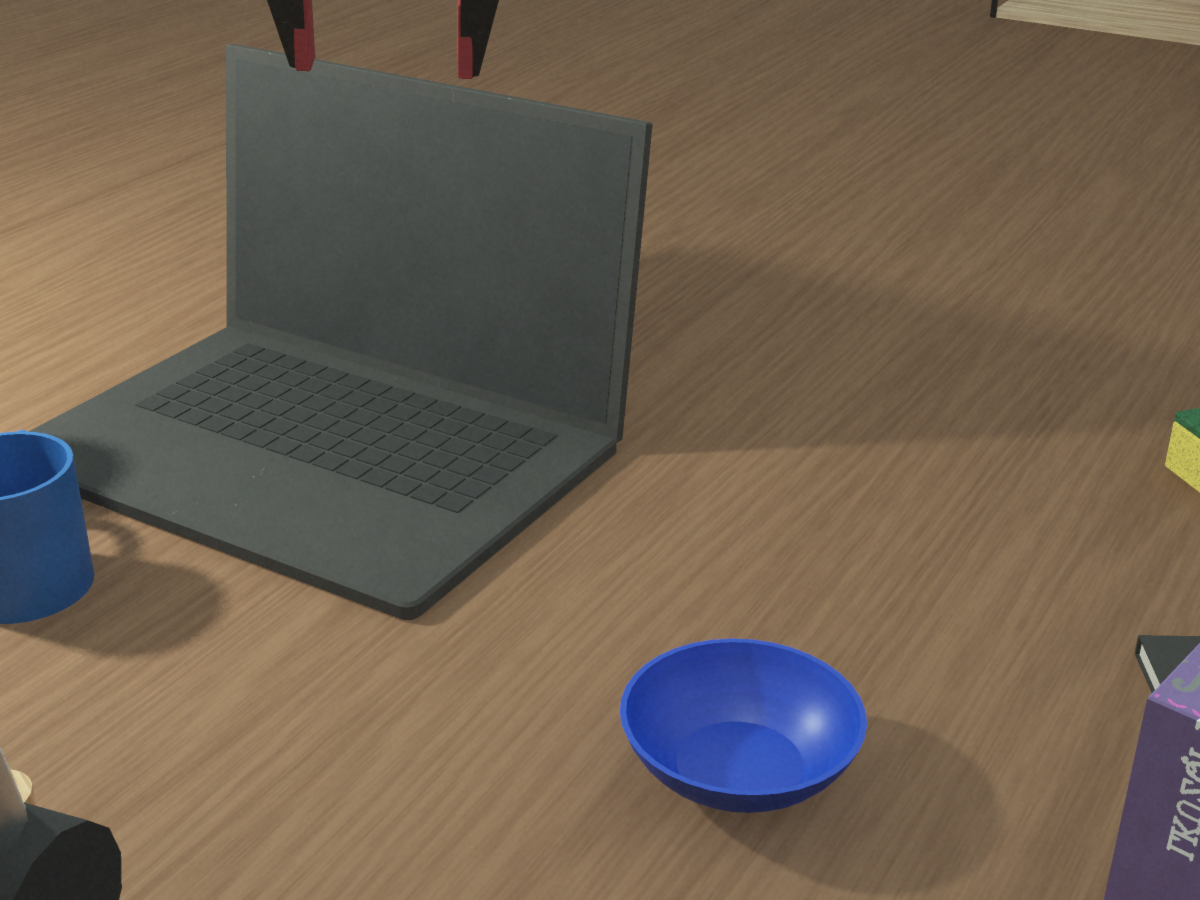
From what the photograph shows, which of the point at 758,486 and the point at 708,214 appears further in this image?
the point at 708,214

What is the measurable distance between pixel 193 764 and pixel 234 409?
0.34m

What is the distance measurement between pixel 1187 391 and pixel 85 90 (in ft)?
3.91

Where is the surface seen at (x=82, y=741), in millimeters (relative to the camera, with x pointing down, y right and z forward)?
(143, -255, 788)

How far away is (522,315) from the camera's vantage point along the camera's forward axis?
104.2cm

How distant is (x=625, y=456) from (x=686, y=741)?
0.951 ft

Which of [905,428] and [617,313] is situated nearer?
[617,313]

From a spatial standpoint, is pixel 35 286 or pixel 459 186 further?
pixel 35 286

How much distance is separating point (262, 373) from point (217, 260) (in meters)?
0.25

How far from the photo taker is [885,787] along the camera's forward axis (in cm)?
76.1

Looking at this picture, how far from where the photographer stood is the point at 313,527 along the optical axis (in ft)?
3.08

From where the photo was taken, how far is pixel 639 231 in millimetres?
985

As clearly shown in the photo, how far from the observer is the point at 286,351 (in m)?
1.14

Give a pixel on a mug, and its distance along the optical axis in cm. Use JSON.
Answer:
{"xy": [40, 528], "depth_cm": 85.6}

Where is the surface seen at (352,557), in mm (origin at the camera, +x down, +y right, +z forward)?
(61, -141, 911)

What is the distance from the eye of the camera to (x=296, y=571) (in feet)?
2.97

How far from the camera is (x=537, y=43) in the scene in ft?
6.23

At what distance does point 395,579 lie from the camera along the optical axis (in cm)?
89.1
